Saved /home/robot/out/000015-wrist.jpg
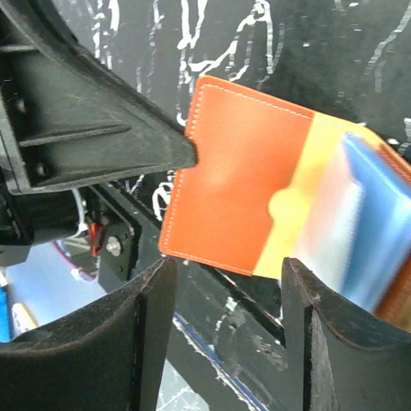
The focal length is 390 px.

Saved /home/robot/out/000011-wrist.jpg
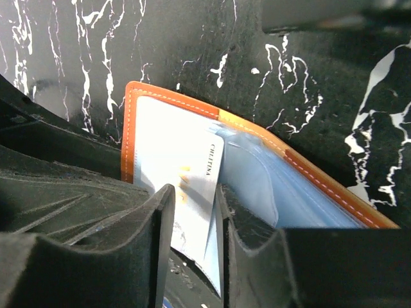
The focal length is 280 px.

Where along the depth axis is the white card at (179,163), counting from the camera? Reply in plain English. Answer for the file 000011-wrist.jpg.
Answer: It's roughly 0.15 metres from the lens.
